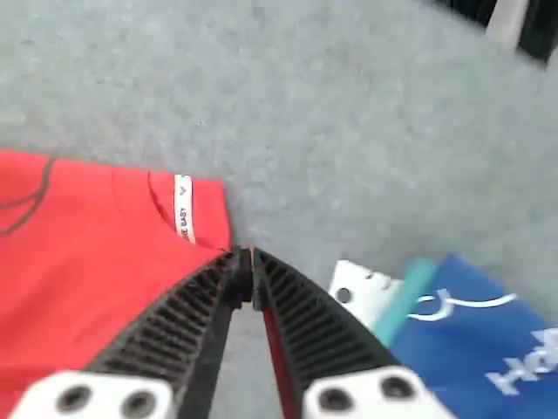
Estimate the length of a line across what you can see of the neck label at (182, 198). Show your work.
Real size: about 4.1 cm
Edges: (181, 175), (185, 239)
Size in the image = sqrt((185 - 181)^2 + (239 - 175)^2) = 64 px
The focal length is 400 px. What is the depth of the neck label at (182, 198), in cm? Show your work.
Depth = focal length * real size / size in the image = 400 * 4.1 / 64 = 25.6 cm
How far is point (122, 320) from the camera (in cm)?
24.1
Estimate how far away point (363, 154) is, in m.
0.28
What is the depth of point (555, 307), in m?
0.28
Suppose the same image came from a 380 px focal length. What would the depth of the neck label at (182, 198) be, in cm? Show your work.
Depth = focal length * real size / size in the image = 380 * 4.1 / 64 = 24.3 cm
